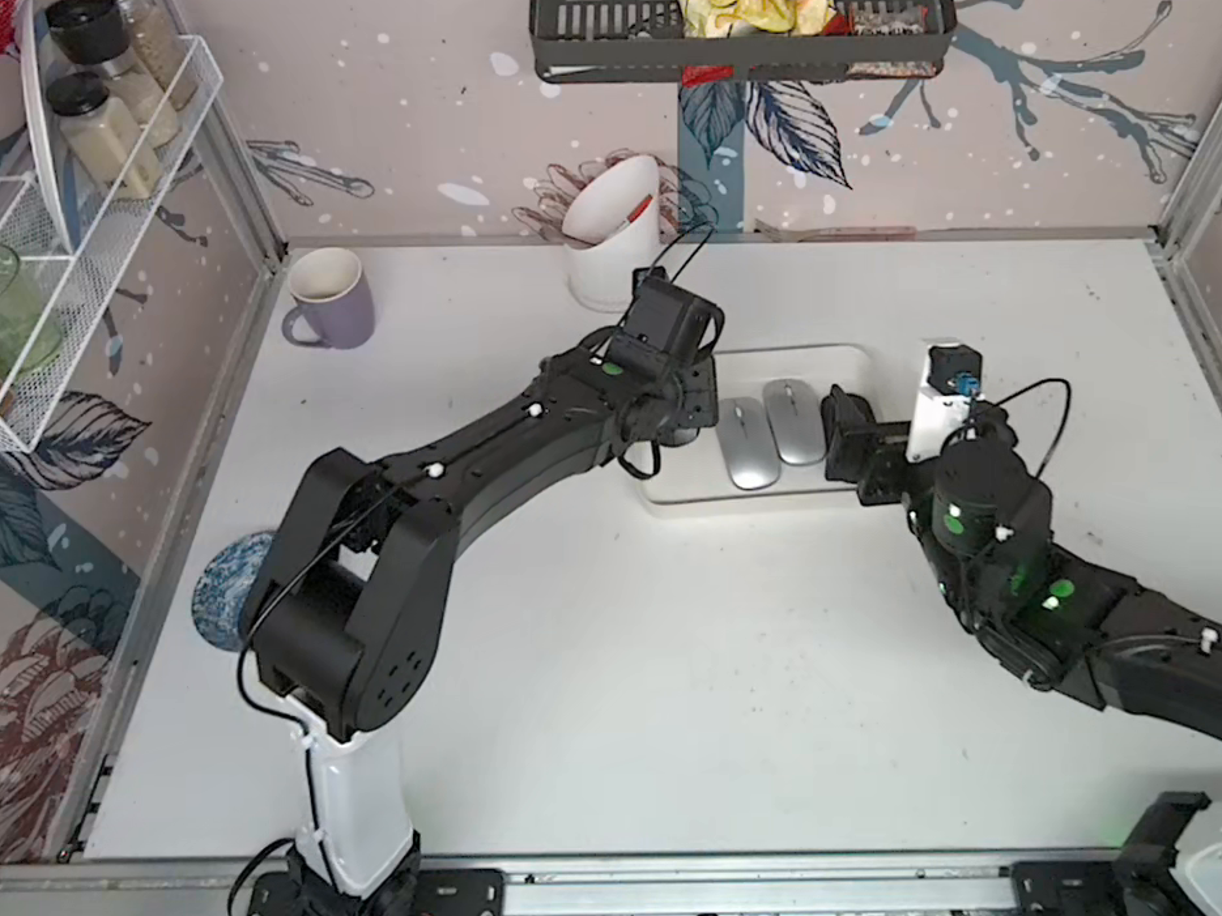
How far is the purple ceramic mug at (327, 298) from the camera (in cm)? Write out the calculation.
Edge pixels: (327, 247), (327, 348)
Physical span ≈ 11.5 cm
Span in the image = 348 − 247 = 101 px
Focal length ≈ 950 px
Distance = focal length × physical span ÷ span in the image = 950 × 11.5 ÷ 101 = 108.2 cm
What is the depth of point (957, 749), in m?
0.831
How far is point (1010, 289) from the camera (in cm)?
118.4
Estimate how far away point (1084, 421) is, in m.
1.050
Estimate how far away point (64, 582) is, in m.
0.878
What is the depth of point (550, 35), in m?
0.942
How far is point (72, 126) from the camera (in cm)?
76.2
